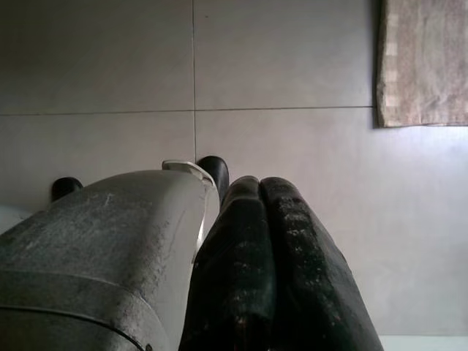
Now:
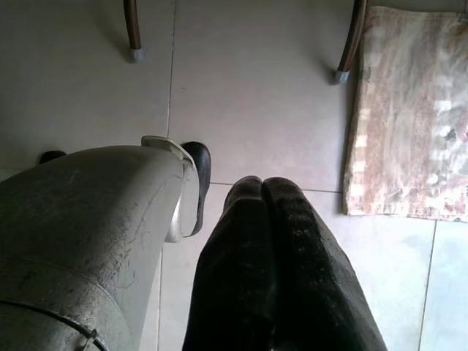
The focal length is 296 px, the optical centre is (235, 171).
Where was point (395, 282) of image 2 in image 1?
[441, 196]
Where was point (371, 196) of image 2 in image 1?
[406, 106]
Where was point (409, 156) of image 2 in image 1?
[443, 61]
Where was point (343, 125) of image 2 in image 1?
[370, 37]
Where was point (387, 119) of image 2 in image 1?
[416, 25]
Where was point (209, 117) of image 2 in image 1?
[235, 42]
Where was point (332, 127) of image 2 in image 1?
[359, 40]
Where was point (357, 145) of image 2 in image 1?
[388, 53]
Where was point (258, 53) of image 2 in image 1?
out of view
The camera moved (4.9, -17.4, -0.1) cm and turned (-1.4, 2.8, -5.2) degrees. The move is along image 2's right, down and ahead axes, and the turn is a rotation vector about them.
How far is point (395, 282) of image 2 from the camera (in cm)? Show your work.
Match in image 1: (441, 196)
Lens distortion: small
With the camera's turn undone = (441, 196) rotated by (1.4, -2.8, 5.2) degrees = (417, 205)
Parallax in y = 205 - 282 = -77 px
Pixels from centre = 205 - 171 = 34 px
Depth = (focal length × move down - pixels from centre × move ahead) / parallax = (296 × (-17.4) - 34 × (-0.1)) / (-77) = (-5150.4 - (-3.4)) / (-77) = -5147 / (-77) = 66.8 cm
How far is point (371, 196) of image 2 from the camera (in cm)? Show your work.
Match in image 1: (406, 106)
Lens distortion: small
With the camera's turn undone = (406, 106) rotated by (1.4, -2.8, 5.2) degrees = (393, 115)
Parallax in y = 115 - 196 = -81 px
Pixels from centre = 115 - 171 = -56 px
Depth = (focal length × move down - pixels from centre × move ahead) / parallax = (296 × (-17.4) - (-56) × (-0.1)) / (-81) = (-5150.4 - 5.6) / (-81) = -5156 / (-81) = 63.7 cm
